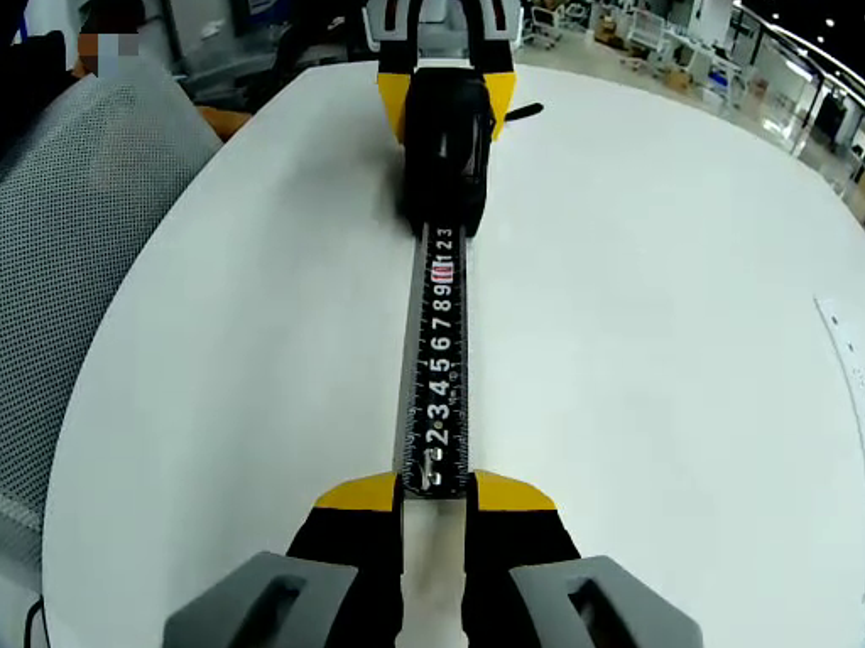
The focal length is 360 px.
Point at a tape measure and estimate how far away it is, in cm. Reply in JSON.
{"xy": [438, 434], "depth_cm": 12.5}
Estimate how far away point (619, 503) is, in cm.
11.9
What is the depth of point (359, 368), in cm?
15.6
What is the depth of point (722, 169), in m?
0.31
